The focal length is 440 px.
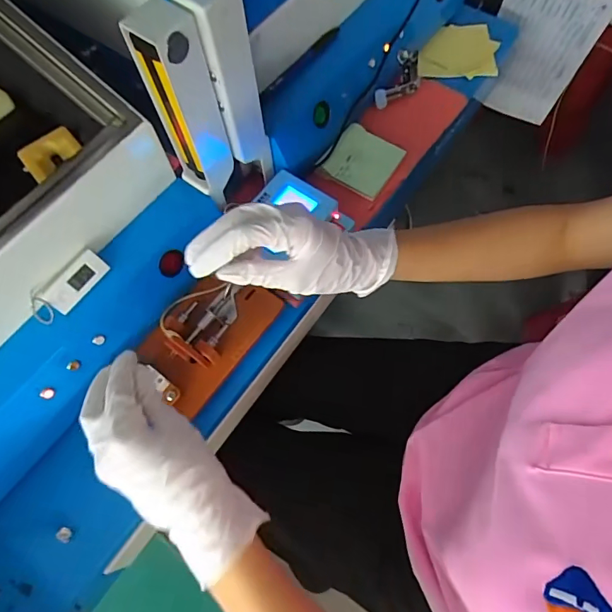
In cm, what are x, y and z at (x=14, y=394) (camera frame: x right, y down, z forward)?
(-24.5, 7.4, 37.3)

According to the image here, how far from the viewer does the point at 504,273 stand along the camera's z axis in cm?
40.9

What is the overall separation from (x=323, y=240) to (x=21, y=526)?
373 millimetres

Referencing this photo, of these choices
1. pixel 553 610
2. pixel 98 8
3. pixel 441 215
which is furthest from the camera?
pixel 441 215

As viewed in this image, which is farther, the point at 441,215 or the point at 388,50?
the point at 441,215

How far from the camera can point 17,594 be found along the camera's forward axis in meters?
0.383

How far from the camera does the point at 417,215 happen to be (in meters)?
1.368

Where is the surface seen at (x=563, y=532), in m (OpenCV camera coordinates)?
(0.123, 0.109, 0.213)

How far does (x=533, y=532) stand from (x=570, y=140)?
123.3cm

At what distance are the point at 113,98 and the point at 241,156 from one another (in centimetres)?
11.8

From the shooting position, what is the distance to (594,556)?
0.638ft

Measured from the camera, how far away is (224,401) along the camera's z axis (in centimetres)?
43.9

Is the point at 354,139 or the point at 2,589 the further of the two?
the point at 354,139

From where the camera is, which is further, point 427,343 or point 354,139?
point 427,343

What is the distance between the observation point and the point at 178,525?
0.951ft

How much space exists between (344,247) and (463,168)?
1.078 meters

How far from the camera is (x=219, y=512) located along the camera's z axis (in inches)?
11.38

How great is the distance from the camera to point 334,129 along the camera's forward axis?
49.9 centimetres

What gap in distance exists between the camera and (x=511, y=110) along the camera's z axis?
738 millimetres

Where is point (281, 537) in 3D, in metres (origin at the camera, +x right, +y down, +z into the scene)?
(-0.028, 0.262, 0.501)

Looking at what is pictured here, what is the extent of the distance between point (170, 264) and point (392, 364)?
1.062 ft

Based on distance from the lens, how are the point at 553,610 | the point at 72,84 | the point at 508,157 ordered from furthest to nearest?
1. the point at 508,157
2. the point at 72,84
3. the point at 553,610

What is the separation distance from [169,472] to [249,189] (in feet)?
1.164
